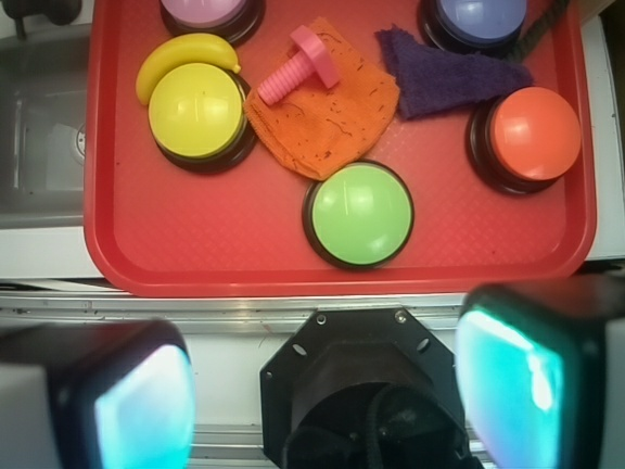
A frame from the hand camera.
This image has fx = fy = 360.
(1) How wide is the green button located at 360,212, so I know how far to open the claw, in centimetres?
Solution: 8 centimetres.
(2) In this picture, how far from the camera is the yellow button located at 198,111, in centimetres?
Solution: 26 centimetres.
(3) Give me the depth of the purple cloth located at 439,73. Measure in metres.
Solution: 0.28 metres.
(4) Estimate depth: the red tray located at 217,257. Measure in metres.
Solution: 0.28 metres.
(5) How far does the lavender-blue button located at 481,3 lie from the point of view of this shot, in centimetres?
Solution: 26 centimetres.
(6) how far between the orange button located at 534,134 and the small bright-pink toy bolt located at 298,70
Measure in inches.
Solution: 7 inches.
